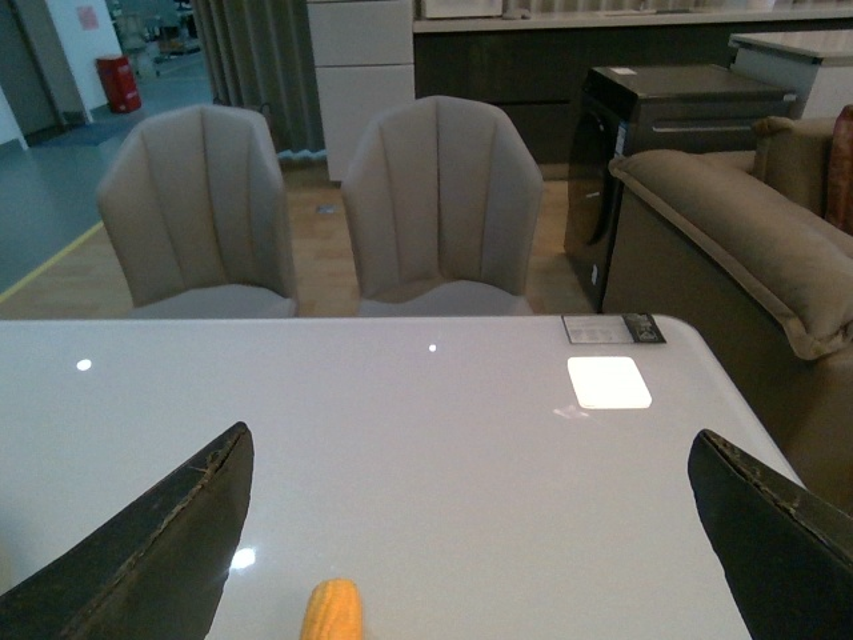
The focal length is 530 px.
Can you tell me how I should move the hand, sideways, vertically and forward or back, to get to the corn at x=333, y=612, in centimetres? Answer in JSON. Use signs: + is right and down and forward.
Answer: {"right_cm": -7.5, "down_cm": 29.7, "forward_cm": 14.8}
